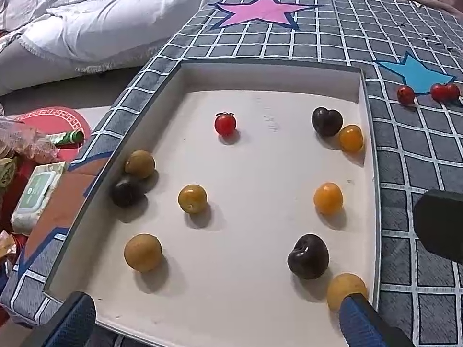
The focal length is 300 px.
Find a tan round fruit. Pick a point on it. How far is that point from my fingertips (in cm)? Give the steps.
Where the fingertips would meet: pixel (216, 286), depth ≈ 13.1 cm
Tan round fruit: pixel (142, 252), depth ≈ 19.3 cm
Forward = object depth - fingertip depth = 19.3 - 13.1 = 6.2 cm
Right of the fingertips ≈ -4.9 cm
Down from the fingertips ≈ -0.6 cm
Straight-line distance = sqrt(forward^2 + right^2 + down^2) = sqrt(6.2^2 + (-4.9)^2 + (-0.6)^2) = 7.9 cm
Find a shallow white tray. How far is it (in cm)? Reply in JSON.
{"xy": [225, 300], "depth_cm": 18.6}
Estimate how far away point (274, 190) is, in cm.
22.8
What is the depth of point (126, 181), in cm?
23.3
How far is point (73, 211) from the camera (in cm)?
25.4
